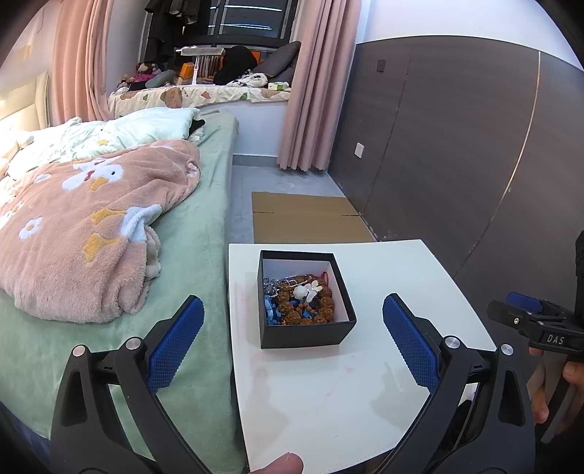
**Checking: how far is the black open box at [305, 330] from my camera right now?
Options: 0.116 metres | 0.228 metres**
0.228 metres

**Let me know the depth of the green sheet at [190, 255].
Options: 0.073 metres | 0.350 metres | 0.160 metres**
0.350 metres

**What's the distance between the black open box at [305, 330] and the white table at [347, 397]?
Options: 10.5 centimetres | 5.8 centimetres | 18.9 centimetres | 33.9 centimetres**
10.5 centimetres

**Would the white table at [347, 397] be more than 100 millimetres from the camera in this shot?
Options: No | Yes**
Yes

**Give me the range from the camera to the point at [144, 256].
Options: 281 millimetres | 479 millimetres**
281 millimetres

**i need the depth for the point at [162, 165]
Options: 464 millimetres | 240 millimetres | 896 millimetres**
464 millimetres

